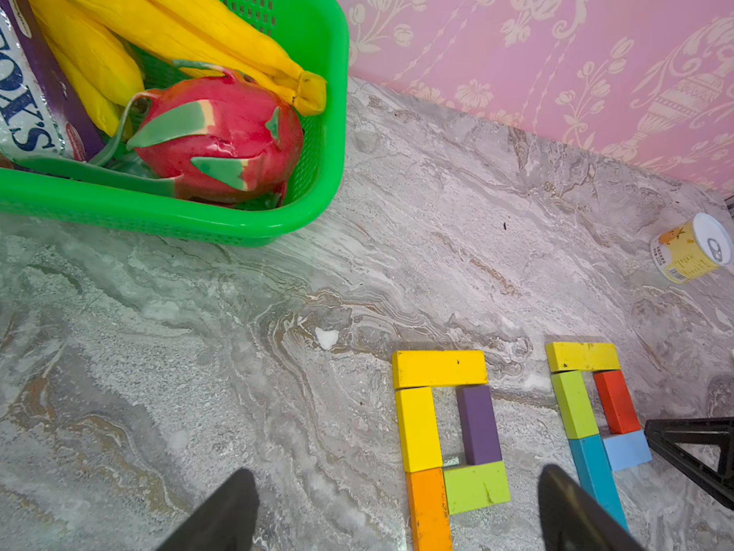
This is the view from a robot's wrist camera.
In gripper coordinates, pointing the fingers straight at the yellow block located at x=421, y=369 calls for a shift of 2 centimeters right and 11 centimeters down.
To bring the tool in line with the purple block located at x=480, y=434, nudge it right.
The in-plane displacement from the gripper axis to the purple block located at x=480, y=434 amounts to 7 centimeters right and 16 centimeters down.
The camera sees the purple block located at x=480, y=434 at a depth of 31 centimeters.
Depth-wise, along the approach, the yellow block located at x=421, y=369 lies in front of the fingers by 18 centimeters.
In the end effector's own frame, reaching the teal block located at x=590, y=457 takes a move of 19 centimeters right, 21 centimeters down and 17 centimeters forward.
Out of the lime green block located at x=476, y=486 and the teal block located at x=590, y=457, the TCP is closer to the lime green block.
